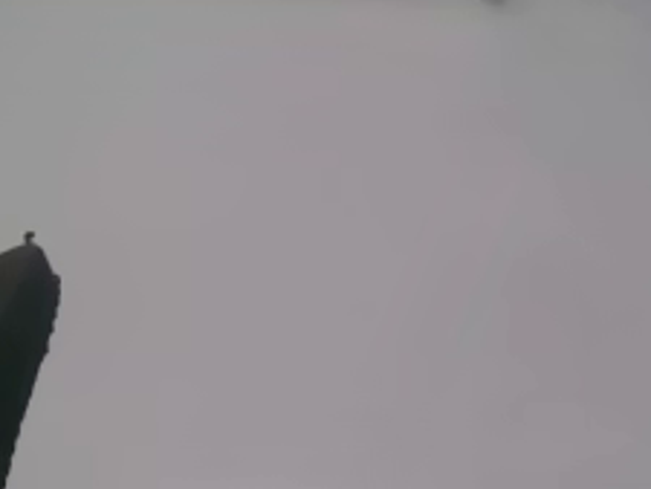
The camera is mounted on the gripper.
is the surface at x=258, y=394 nearer to camera compared to the surface at x=351, y=1
Answer in JSON. -> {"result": true}
Estimate the distance from the camera to the surface at x=65, y=241. I need it in centimeters. Answer in JSON. -> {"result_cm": 33}
Is the surface at x=137, y=276 more than 20 cm from where the picture was taken? Answer in JSON. -> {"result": true}
Estimate the distance that separates the surface at x=366, y=302 and the surface at x=258, y=394. I need it in centimeters. Answer in JSON. -> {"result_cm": 5}
Need depth of the surface at x=79, y=313 from the camera. I need it in centimeters. Answer in JSON. -> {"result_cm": 31}
Find the distance between the surface at x=65, y=241 and the surface at x=79, y=313. I need it in centimeters. Answer in JSON. -> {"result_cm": 4}
